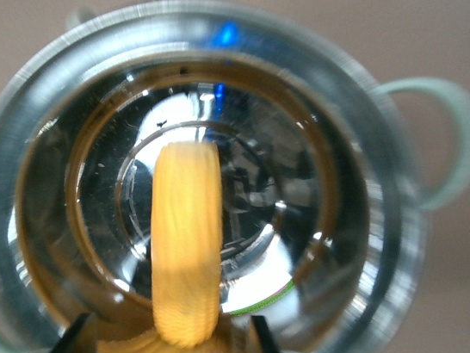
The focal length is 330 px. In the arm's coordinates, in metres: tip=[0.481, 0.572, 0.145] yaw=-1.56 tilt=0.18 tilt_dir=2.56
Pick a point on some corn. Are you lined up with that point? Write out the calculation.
Corn: pixel (186, 219)
Spot straight below the gripper: (186, 283)
Error right in the picture: about -0.001 m
Error up in the picture: about 0.041 m
Picture right, in the arm's axes = (cos(yaw), sin(yaw)) = (cos(-1.56), sin(-1.56)) = (0.011, -1.000)
Picture up, in the arm's axes = (-sin(yaw), cos(yaw)) = (1.000, 0.011)
Move = error right * picture right + error up * picture up = -0.001 * (0.011, -1.000) + 0.041 * (1.000, 0.011) = (0.041, 0.001) m
Target = tip + move = (0.481, 0.572) + (0.041, 0.001) = (0.522, 0.573) m
Length of the move = sqrt(0.041^2 + 0.001^2) = 0.041 m
Lined up (within 0.02 m)? 0.041 >= 0.02, so no
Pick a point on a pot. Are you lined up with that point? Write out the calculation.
Pot: pixel (327, 202)
Spot straight below the gripper: (186, 283)
Error right in the picture: about 0.101 m
Error up in the picture: about 0.036 m
Picture right, in the arm's axes = (cos(yaw), sin(yaw)) = (cos(-1.56), sin(-1.56)) = (0.011, -1.000)
Picture up, in the arm's axes = (-sin(yaw), cos(yaw)) = (1.000, 0.011)
Move = error right * picture right + error up * picture up = 0.101 * (0.011, -1.000) + 0.036 * (1.000, 0.011) = (0.037, -0.101) m
Target = tip + move = (0.481, 0.572) + (0.037, -0.101) = (0.518, 0.471) m
Length of the move = sqrt(0.037^2 + (-0.101)^2) = 0.108 m
Lined up (within 0.02 m)? 0.108 >= 0.02, so no
